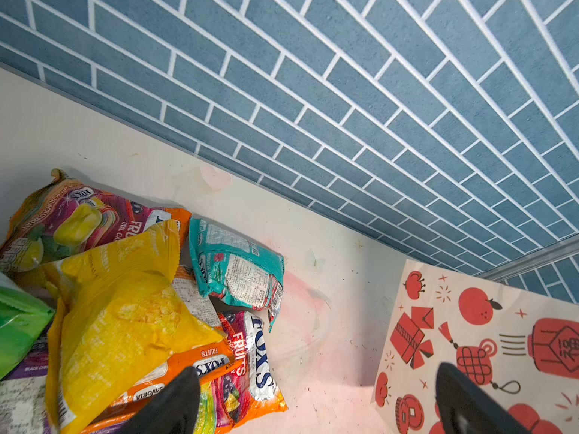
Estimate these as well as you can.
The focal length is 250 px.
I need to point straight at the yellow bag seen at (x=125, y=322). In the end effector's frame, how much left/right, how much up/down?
12.9 cm to the left, 4.2 cm down
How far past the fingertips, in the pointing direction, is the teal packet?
19.5 cm
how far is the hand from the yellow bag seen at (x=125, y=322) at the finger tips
15.2 cm
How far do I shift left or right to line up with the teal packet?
9.1 cm to the left
